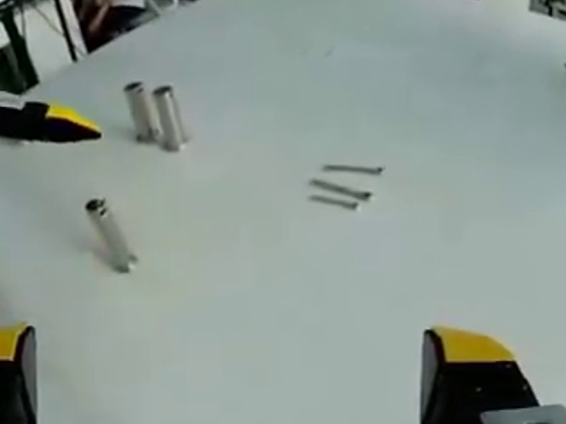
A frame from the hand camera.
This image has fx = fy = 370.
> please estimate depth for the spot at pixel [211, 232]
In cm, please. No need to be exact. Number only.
28
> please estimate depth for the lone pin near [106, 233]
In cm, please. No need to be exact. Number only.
22
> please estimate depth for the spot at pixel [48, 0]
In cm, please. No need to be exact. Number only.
156
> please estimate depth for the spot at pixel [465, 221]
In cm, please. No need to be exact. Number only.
27
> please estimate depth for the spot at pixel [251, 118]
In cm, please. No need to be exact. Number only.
40
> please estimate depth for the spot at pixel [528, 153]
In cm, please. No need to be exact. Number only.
33
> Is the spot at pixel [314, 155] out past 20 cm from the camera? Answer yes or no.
Yes
